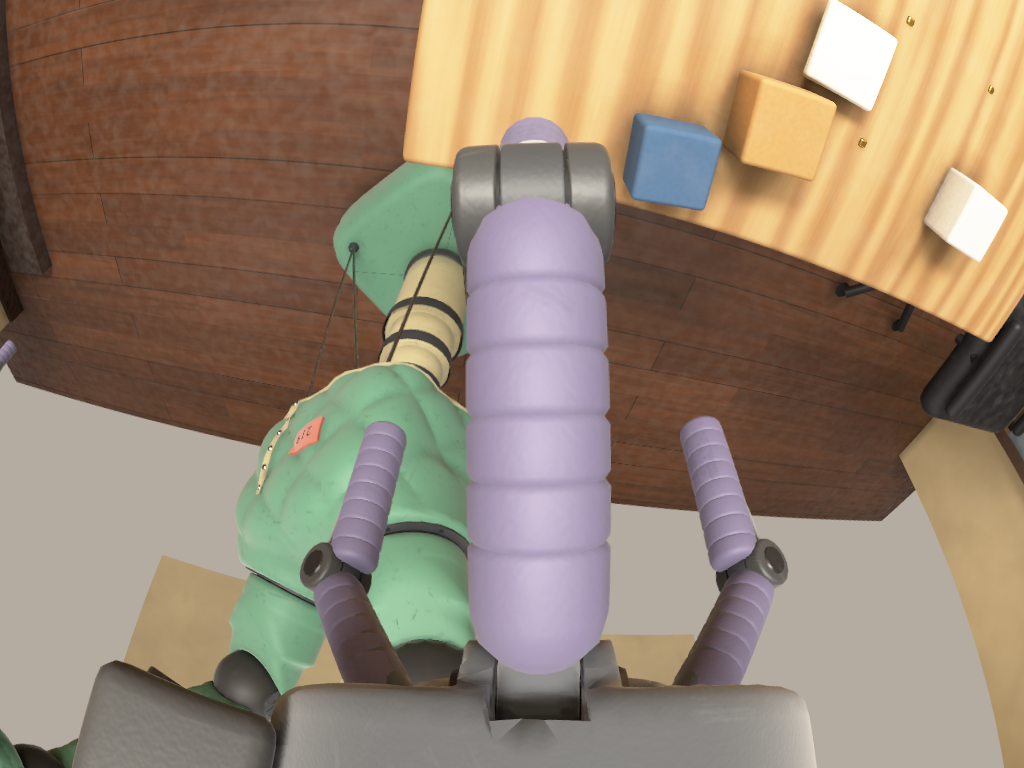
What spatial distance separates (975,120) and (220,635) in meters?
4.364

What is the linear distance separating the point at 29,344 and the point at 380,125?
225.9 centimetres

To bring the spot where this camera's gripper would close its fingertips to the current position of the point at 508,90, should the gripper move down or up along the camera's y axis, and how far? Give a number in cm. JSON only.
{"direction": "up", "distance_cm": 25.1}

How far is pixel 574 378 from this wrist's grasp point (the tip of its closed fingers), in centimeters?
9.1

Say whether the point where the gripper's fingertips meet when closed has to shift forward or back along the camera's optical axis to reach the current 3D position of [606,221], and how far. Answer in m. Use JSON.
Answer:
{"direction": "back", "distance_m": 0.087}

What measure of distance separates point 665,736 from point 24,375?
10.848 ft

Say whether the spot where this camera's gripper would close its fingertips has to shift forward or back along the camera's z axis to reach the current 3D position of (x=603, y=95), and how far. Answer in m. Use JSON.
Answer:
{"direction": "forward", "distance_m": 0.245}

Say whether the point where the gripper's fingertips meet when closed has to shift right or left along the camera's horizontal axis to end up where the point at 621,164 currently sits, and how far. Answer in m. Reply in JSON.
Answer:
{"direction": "right", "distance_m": 0.095}

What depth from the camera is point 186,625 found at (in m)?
2.878

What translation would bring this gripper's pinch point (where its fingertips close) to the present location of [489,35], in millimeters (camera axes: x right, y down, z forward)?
(-27, -289, 211)

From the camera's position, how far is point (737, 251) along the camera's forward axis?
51.68 inches

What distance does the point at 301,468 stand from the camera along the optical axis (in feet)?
1.846

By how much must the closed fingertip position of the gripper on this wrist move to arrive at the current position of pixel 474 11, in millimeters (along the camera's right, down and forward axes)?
(-39, -306, 196)

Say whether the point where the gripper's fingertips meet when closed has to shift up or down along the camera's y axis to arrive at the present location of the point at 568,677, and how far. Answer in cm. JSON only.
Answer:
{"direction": "down", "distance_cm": 3.5}

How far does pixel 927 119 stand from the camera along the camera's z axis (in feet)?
1.096

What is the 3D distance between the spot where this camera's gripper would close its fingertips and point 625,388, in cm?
162.7

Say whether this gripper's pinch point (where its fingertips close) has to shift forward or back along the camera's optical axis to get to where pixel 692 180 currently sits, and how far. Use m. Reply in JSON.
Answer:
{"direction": "forward", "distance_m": 0.242}

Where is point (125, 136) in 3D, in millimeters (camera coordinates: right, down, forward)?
(-1199, -768, 1051)

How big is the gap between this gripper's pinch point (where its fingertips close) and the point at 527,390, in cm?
9.2

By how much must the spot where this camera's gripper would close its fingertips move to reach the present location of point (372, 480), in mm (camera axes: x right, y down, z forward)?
(-48, 34, 1)
